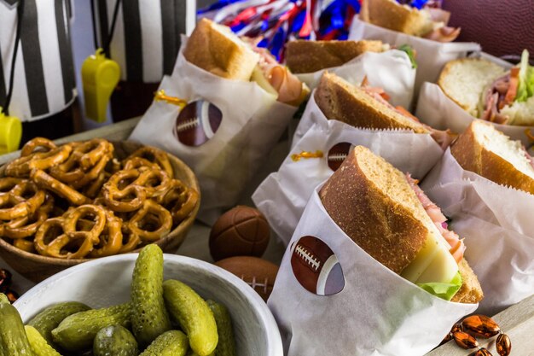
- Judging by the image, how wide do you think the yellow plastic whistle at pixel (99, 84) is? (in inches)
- ~1.1in
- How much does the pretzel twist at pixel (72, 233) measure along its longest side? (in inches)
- ~1.9in
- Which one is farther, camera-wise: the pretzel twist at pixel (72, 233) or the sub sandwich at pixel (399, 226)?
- the pretzel twist
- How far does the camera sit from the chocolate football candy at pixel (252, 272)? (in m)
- ~0.525m
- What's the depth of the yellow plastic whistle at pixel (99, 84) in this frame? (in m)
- ~0.652m
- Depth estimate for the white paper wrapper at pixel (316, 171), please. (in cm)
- ~56.0cm
